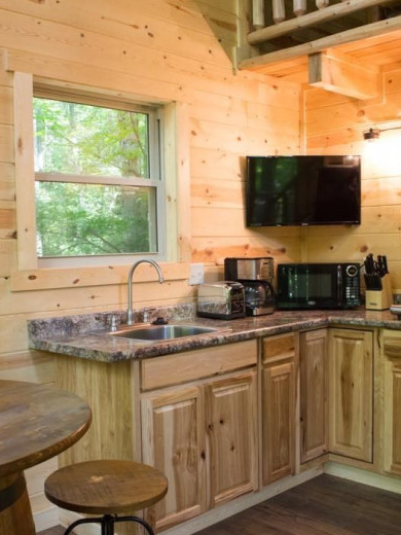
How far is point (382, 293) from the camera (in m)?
3.707
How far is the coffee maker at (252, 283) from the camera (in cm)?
356.6
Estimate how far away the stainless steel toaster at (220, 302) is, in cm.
340.2
